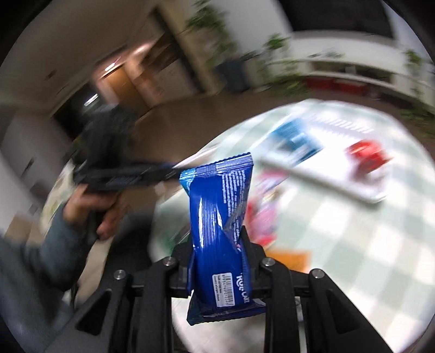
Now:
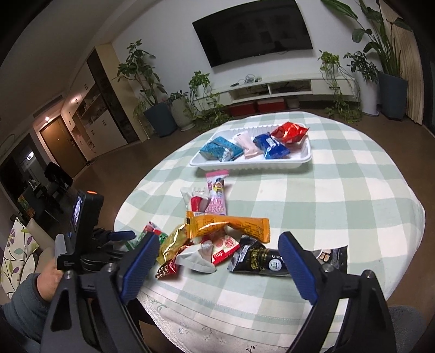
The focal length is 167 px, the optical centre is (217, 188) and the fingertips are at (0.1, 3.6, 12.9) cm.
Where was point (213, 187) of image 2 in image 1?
[266, 194]
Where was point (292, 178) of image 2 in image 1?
[356, 212]
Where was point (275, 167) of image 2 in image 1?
[342, 191]
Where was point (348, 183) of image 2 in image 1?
[405, 244]
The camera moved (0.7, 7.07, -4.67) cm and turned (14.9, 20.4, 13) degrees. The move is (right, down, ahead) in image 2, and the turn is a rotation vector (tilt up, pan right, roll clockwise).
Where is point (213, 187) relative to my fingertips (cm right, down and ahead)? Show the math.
Match in image 1: (266, 194)
Lens distortion: small
Without the rotation = (266, 194) rotated by (-14.9, -20.4, -13) degrees = (211, 233)
Parallax in y = 233 - 187 = 46 px
Pixels from centre = 233 - 188 = 45 px
Depth = (focal length * move down - pixels from centre * move ahead) / parallax = (167 * 7.07 - 45 * (-4.67)) / 46 = (1180.69 - (-210.15)) / 46 = 1390.84 / 46 = 30.2 cm
Right of the camera = (x - centre x) * depth / focal length = (213 - 217) * 30.2 / 167 = -0.7 cm
Down from the camera = (y - centre y) * depth / focal length = (187 - 188) * 30.2 / 167 = -0.2 cm
From the fingertips = (right, down, depth) - fingertips = (-0.7, -0.2, 30.2) - (0.1, 3.6, 12.9) = (-0.8, -3.8, 17.3) cm
Would closing now pinch that exact spot? no
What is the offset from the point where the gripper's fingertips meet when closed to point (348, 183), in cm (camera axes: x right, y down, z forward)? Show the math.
Match in image 1: (405, 244)
Lens distortion: large, but it has little effect on this depth
Without the rotation = (405, 244) rotated by (-14.9, -20.4, -13) degrees = (324, 243)
Parallax in y = 243 - 183 = 60 px
Pixels from centre = 243 - 188 = 55 px
Depth = (focal length * move down - pixels from centre * move ahead) / parallax = (167 * 7.07 - 55 * (-4.67)) / 60 = (1180.69 - (-256.85)) / 60 = 1437.54 / 60 = 24.0 cm
Right of the camera ≈ 24.3 cm
Down from the camera ≈ -0.9 cm
From the fingertips = (right, down, depth) - fingertips = (24.3, -0.9, 24.0) - (0.1, 3.6, 12.9) = (24.2, -4.5, 11.1) cm
Would closing now pinch that exact spot? no
